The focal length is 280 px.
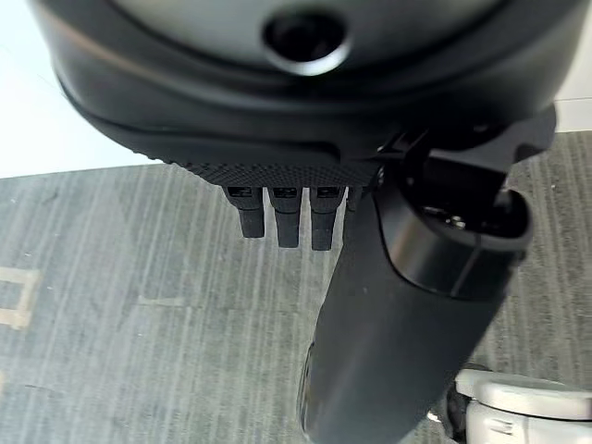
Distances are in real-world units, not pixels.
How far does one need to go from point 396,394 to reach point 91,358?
2.256 ft

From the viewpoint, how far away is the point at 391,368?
0.070 meters

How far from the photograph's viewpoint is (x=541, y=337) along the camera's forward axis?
0.452m

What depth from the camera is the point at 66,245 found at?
2.129 feet

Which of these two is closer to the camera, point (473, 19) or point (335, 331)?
point (473, 19)

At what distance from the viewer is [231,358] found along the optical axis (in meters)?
0.521

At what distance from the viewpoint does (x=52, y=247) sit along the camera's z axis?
2.144 feet

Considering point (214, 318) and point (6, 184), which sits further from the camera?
point (6, 184)

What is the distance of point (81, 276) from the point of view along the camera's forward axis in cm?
61.7

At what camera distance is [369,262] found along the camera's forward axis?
6.2cm

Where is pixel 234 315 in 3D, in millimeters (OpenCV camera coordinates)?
(-146, 158, 544)

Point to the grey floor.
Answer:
(111, 304)

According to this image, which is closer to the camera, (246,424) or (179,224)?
(246,424)

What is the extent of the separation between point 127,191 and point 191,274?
0.916 feet

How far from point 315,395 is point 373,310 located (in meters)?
0.043

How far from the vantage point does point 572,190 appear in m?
0.517

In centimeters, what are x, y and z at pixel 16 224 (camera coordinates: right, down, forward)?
(-73.6, -2.7, 69.4)

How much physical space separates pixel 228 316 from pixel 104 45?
54.9 centimetres
